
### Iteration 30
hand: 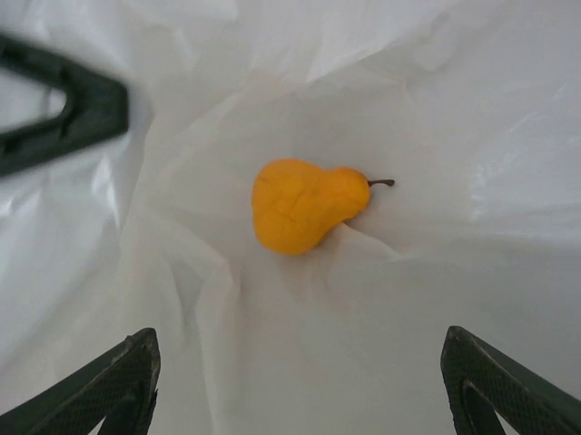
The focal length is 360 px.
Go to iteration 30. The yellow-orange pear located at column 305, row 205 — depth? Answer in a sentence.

The camera is separated from the yellow-orange pear located at column 305, row 205 by 23.8 cm.


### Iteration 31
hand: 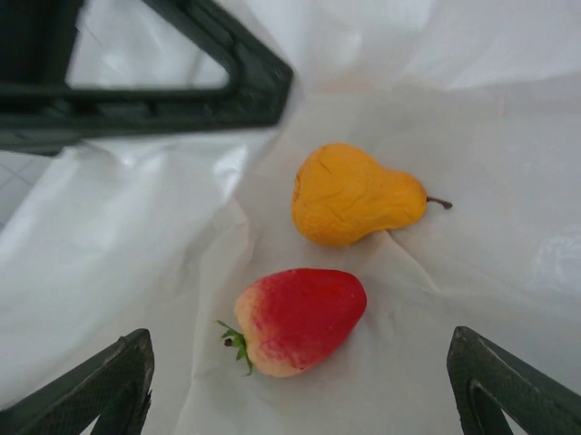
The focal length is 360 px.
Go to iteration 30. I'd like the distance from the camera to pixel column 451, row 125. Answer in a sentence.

In camera coordinates, pixel column 451, row 125 has a depth of 25.4 cm.


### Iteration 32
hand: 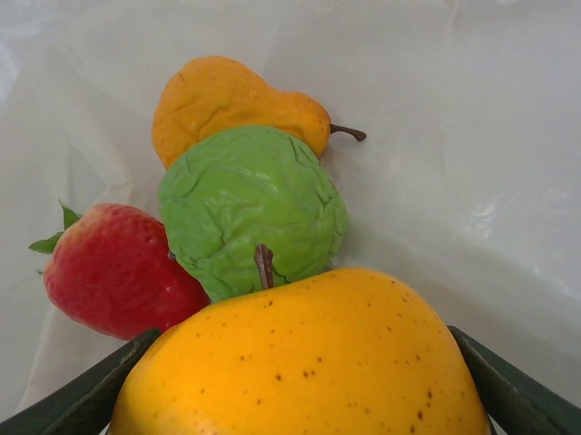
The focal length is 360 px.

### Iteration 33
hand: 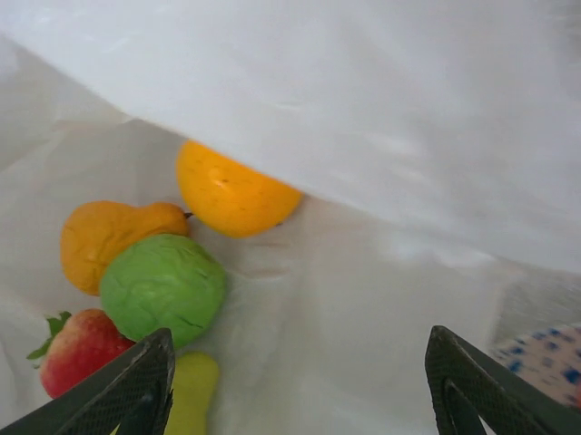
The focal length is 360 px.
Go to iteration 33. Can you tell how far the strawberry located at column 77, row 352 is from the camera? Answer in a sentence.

The strawberry located at column 77, row 352 has a depth from the camera of 20.4 cm.

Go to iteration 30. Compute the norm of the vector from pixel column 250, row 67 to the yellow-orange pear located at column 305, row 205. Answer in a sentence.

The actual distance between pixel column 250, row 67 and the yellow-orange pear located at column 305, row 205 is close to 19.1 cm.

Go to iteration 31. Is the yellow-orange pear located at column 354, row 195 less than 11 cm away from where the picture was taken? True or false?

false

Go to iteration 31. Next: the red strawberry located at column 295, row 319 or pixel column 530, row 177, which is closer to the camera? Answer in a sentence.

Between pixel column 530, row 177 and the red strawberry located at column 295, row 319, the nearer to the camera turns out to be the red strawberry located at column 295, row 319.

